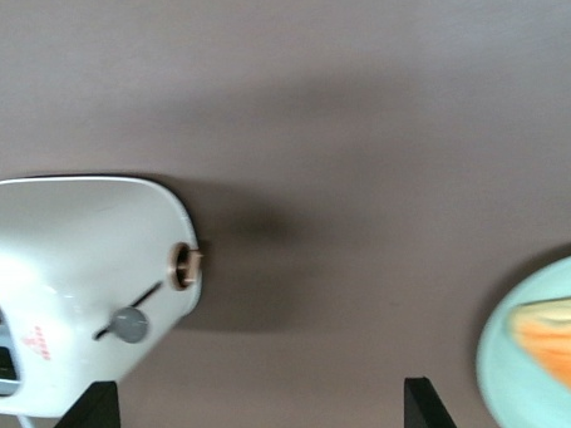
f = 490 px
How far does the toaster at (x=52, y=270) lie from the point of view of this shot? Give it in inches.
It's about 11.1 in away.
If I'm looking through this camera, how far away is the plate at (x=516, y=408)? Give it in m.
Maybe 0.385 m.
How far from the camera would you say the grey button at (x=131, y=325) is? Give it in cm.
It's roughly 30.1 cm from the lens.
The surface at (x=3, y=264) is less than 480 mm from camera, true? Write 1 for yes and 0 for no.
1
